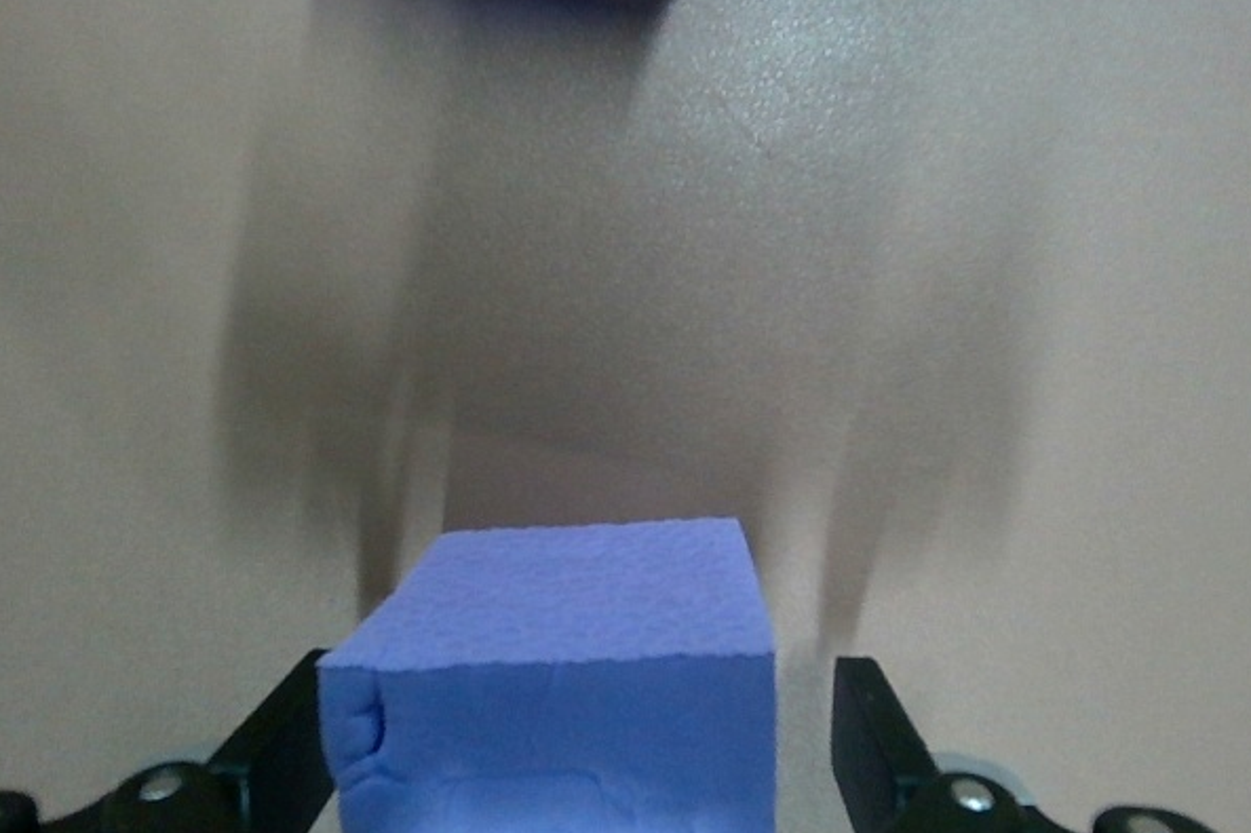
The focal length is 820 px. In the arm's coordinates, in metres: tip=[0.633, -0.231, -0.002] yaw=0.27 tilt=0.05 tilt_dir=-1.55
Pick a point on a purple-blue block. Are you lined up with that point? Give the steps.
Purple-blue block: at (547, 718)
Spot straight below the gripper: (595, 691)
Error right in the picture ≈ -0.001 m
Error up in the picture ≈ 0.027 m (as if seen from straight overhead; perspective puts the point's pixel below the landing spot)
Picture right, in the arm's axes = (cos(yaw), sin(yaw)) = (cos(0.27), sin(0.27)) = (0.964, 0.267)
Picture up, in the arm's axes = (-sin(yaw), cos(yaw)) = (-0.267, 0.964)
Move = error right · picture right + error up · picture up = -0.001 · (0.964, 0.267) + 0.027 · (-0.267, 0.964) = (-0.008, 0.026) m
Target = tip + move = (0.633, -0.231) + (-0.008, 0.026) = (0.625, -0.205) m
Length of the move = √((-0.008)² + 0.026²) = 0.027 m
Lined up (within 0.02 m)? 0.027 ≥ 0.02, so no
